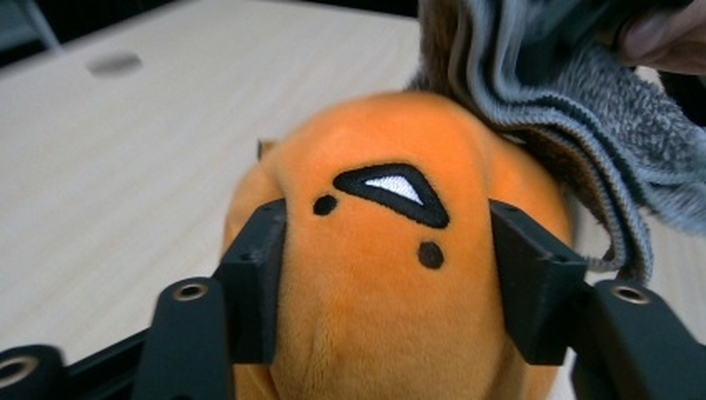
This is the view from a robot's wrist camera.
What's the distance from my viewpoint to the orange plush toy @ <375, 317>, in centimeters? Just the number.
7.8

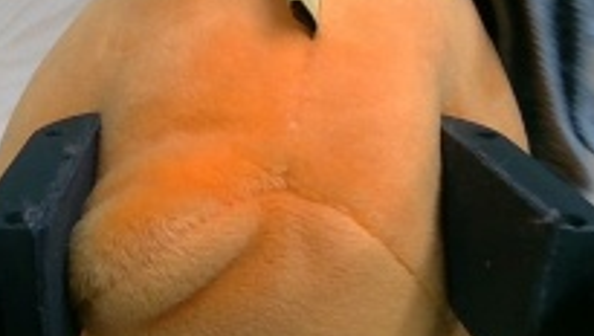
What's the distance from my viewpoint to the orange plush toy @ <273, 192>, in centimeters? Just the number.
7.7

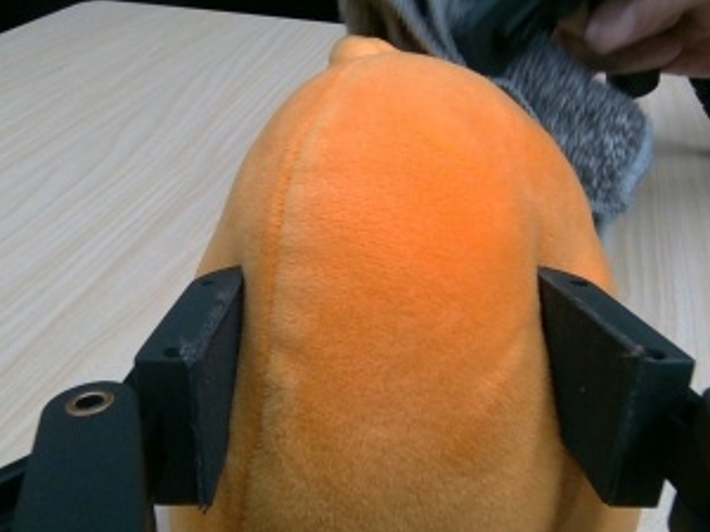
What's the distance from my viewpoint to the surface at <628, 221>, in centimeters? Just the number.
26.2

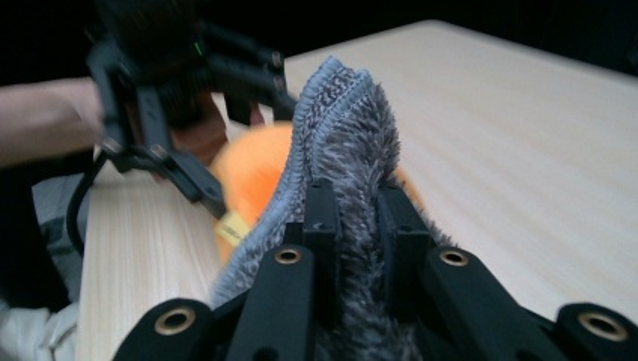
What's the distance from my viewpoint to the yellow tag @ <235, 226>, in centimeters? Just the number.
13.8

